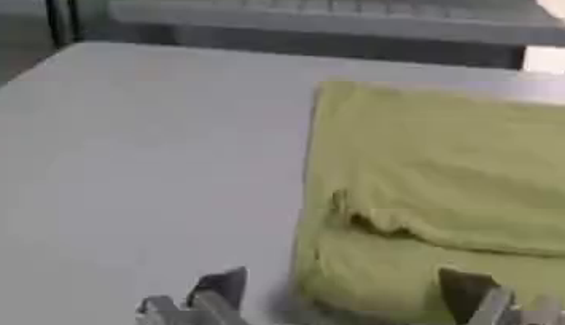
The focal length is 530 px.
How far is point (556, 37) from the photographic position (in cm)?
95.4

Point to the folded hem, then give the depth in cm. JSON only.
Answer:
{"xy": [377, 270], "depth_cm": 24.7}

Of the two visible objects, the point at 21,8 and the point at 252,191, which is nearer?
the point at 252,191

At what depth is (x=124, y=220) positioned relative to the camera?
0.931 ft

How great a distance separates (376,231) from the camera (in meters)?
0.28

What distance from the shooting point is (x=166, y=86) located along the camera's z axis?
1.501 ft

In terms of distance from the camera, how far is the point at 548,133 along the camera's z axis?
39.4cm

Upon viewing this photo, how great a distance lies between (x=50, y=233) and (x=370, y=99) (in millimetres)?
271

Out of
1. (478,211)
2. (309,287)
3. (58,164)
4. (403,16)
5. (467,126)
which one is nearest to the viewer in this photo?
(309,287)

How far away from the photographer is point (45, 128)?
0.38 meters

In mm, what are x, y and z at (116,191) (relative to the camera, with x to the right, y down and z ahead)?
(-94, 17, 307)

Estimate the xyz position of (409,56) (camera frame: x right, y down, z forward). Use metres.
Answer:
(0.327, -0.271, 1.323)

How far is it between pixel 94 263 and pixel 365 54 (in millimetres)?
1163

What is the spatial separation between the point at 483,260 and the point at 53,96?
349 millimetres

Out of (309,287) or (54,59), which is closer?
(309,287)

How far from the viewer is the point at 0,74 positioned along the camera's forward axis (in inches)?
56.65

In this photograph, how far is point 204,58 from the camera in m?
0.53

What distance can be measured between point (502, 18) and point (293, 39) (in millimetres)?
511
